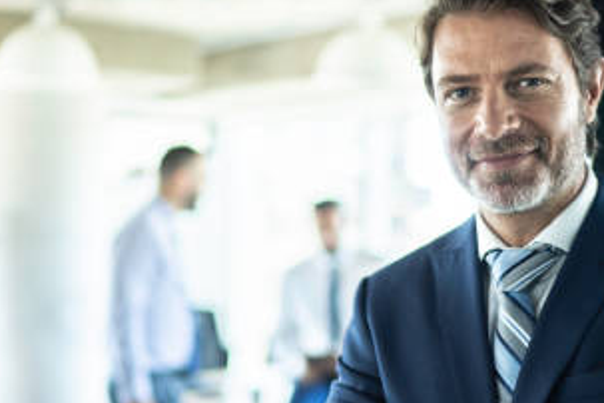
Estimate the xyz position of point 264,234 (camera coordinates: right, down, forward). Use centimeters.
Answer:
(-40, 35, 1057)

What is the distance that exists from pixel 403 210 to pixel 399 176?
304 millimetres

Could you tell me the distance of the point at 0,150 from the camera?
7.40 metres

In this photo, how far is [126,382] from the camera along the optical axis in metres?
4.14

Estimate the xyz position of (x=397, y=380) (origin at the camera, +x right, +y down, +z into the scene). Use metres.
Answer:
(0.14, 0.27, 1.48)

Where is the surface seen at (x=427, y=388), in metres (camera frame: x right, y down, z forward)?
(0.18, 0.27, 1.44)

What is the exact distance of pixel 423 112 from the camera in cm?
828

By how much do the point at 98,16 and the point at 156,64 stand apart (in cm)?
66

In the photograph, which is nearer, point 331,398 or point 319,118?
point 331,398

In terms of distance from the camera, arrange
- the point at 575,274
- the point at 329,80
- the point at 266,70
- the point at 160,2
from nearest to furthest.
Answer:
the point at 575,274 < the point at 329,80 < the point at 160,2 < the point at 266,70

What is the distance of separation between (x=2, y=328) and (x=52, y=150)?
1.35 meters

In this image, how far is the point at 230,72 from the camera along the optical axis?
891 cm

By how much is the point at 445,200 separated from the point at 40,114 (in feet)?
10.8

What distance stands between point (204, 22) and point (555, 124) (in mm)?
6705

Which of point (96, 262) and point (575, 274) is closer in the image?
point (575, 274)

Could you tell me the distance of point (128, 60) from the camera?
315 inches

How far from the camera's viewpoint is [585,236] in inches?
54.4

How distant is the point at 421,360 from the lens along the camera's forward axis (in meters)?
1.46

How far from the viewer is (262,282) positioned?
10633mm

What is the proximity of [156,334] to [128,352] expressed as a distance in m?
0.14

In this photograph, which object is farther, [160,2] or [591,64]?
[160,2]

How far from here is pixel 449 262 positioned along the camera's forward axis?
1534 millimetres

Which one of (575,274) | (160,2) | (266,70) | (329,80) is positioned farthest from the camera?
(266,70)
